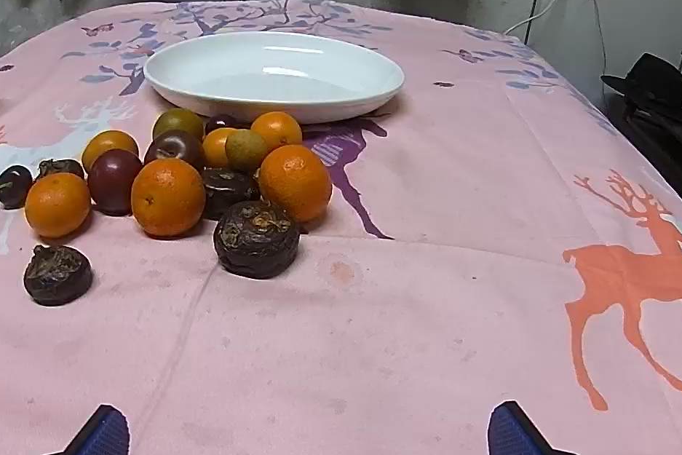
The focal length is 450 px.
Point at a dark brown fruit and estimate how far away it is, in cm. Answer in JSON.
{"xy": [257, 237], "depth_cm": 21.9}
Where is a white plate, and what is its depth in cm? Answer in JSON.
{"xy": [317, 79], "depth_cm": 44.2}
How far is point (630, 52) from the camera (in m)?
1.031
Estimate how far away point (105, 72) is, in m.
0.460
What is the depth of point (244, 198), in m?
0.255
